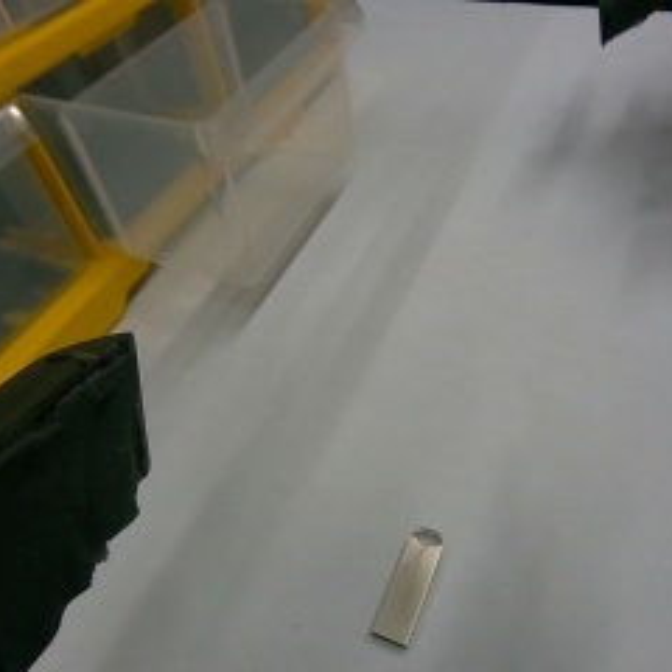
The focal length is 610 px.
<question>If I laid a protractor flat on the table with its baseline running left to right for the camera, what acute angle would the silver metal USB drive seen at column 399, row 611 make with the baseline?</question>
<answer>roughly 66°</answer>
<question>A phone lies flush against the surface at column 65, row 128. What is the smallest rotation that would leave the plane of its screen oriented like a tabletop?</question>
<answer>roughly 89°</answer>
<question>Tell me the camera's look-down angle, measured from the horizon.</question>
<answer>roughly 48°</answer>
